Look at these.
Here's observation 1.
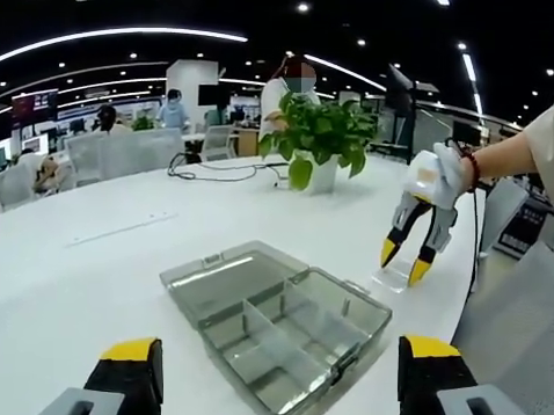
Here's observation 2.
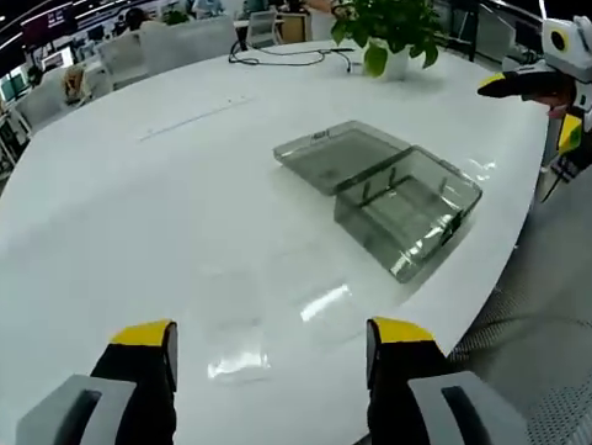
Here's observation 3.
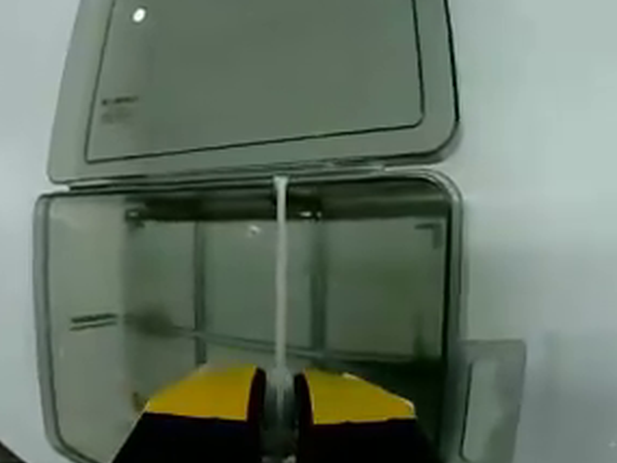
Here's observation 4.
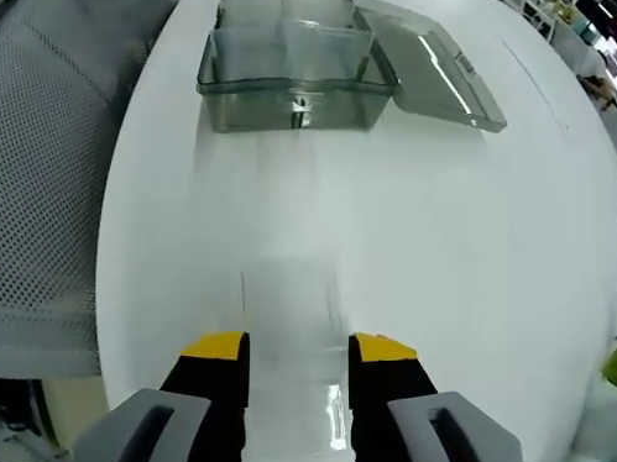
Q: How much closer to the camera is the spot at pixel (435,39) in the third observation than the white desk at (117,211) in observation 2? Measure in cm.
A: 19.1 cm
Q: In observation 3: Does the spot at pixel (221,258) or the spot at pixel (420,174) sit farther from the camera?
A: the spot at pixel (221,258)
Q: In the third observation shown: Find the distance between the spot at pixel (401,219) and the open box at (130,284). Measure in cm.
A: about 13.0 cm
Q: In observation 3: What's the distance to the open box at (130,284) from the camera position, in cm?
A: about 20.4 cm
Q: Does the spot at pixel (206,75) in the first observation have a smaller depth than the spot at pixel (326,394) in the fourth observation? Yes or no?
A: no
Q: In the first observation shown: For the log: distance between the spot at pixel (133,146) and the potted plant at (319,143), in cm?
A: about 84.4 cm
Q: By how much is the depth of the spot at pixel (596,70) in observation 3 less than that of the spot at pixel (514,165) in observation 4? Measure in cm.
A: 7.1 cm
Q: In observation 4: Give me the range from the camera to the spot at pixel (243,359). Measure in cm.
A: about 8.8 cm
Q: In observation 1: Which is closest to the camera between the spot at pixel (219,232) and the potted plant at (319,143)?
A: the spot at pixel (219,232)
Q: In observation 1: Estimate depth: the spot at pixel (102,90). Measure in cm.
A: about 450.6 cm
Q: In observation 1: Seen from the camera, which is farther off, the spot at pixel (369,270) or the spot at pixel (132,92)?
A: the spot at pixel (132,92)
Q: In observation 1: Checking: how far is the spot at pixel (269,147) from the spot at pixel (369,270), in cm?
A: about 46.9 cm
